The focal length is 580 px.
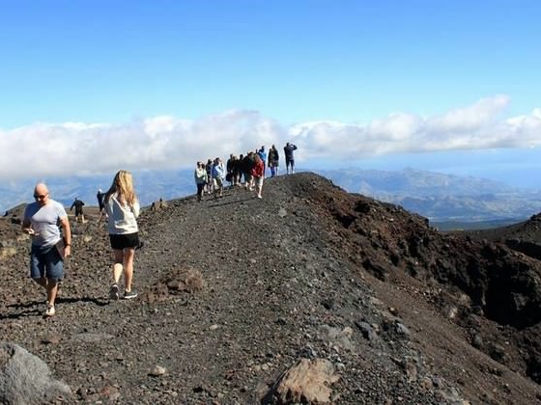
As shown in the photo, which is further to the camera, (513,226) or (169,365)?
(513,226)

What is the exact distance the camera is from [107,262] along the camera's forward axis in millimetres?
15462

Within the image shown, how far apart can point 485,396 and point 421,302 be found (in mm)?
7094

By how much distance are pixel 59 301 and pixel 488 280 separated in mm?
18397

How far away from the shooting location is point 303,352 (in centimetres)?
876

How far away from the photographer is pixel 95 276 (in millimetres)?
13904

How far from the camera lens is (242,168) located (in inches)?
1072

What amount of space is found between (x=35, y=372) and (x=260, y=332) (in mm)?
3689

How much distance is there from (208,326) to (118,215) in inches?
105

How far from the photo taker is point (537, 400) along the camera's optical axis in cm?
1495

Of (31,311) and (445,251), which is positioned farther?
(445,251)

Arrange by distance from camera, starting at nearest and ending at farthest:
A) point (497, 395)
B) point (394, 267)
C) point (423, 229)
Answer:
point (497, 395) < point (394, 267) < point (423, 229)

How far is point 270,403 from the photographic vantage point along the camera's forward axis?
7.11 metres

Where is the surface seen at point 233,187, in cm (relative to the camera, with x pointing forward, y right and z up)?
(2983, -193, 77)

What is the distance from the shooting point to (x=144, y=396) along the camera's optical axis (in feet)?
24.1

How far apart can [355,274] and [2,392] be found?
10.8 metres

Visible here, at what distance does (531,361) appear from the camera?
64.0 ft

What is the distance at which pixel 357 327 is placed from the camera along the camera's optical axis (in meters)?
11.3

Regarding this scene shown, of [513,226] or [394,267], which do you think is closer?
[394,267]

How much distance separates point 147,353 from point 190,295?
2.97 m

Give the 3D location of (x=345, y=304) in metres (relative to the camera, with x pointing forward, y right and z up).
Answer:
(12.46, 1.60, -2.19)

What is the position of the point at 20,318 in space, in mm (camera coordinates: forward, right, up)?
(10511, -4632, -2161)

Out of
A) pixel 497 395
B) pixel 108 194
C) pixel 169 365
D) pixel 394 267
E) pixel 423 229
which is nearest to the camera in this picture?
pixel 169 365
